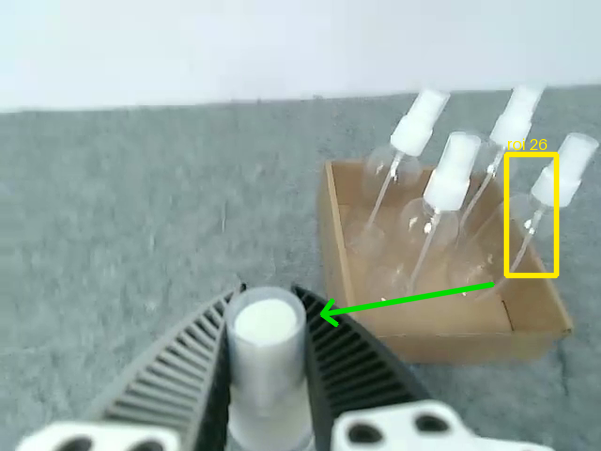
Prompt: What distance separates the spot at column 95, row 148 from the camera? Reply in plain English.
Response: Looking through the camera, the spot at column 95, row 148 is about 41.4cm away.

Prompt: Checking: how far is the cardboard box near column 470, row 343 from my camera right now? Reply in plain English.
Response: The cardboard box near column 470, row 343 appears at a camera distance of 29.3cm.

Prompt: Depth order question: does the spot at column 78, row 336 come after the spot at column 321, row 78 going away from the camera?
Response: no

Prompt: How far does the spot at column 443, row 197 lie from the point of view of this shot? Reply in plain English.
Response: Along the camera's viewing axis, the spot at column 443, row 197 is 27.4cm out.

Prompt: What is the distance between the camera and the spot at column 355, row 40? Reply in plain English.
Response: Relative to the camera, the spot at column 355, row 40 sits at a depth of 43.4cm.

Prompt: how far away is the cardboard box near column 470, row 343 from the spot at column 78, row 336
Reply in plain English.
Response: The spot at column 78, row 336 and the cardboard box near column 470, row 343 sit about 28.0cm from each other.

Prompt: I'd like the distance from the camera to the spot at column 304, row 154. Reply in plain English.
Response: The spot at column 304, row 154 has a depth from the camera of 43.6cm.

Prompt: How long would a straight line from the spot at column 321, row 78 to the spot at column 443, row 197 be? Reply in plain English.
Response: The spot at column 321, row 78 and the spot at column 443, row 197 sit about 24.6cm from each other.

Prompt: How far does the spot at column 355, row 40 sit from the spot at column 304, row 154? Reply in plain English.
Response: The direct distance between the spot at column 304, row 154 and the spot at column 355, row 40 works out to 12.6cm.

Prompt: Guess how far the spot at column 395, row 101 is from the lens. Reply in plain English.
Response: The image puts the spot at column 395, row 101 at a depth of 49.0cm.

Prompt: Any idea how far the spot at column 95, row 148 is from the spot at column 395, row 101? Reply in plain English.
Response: The spot at column 95, row 148 and the spot at column 395, row 101 sit about 32.6cm from each other.

